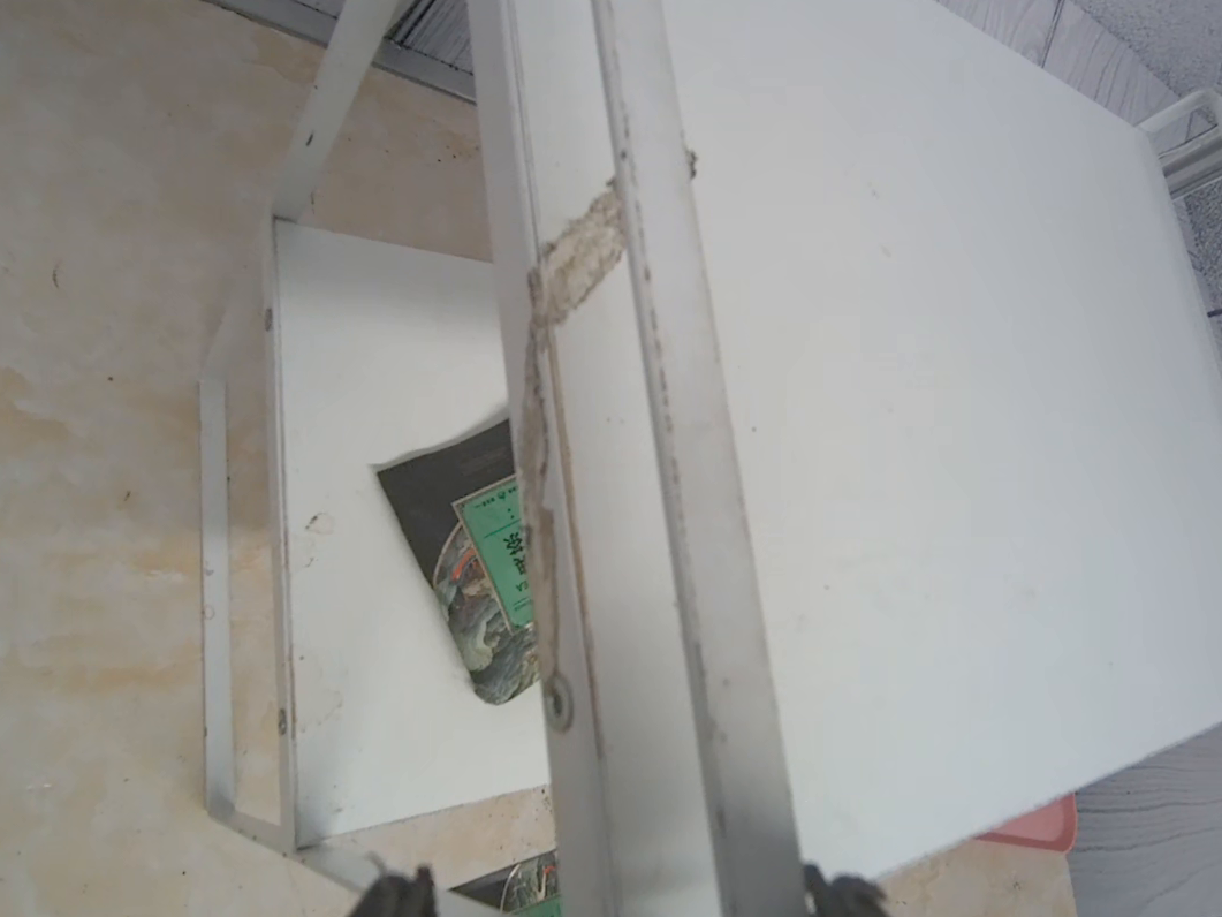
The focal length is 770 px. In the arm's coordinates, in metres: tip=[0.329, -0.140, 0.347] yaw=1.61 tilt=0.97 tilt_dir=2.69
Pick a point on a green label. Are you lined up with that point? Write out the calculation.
Green label: at (485, 510)
Spot straight below the gripper: (570, 892)
Gap right in the picture: about 0.061 m, after correcting for the viewing angle (in raw pixels, the point is left of the landing spot)
Gap up in the picture: about 0.095 m
Picture right, in the arm's axes = (cos(yaw), sin(yaw)) = (cos(1.61), sin(1.61)) = (-0.039, 0.999)
Picture up, in the arm's axes = (-sin(yaw), cos(yaw)) = (-0.999, -0.039)
Move = gap right * picture right + gap up * picture up = 0.061 * (-0.039, 0.999) + 0.095 * (-0.999, -0.039) = (-0.097, 0.057) m
New position = tip + move = (0.329, -0.140) + (-0.097, 0.057) = (0.232, -0.083) m
Distance to move = sqrt((-0.097)^2 + 0.057^2) = 0.113 m
Lined up (within 0.02 m)? 0.113 >= 0.02, so no
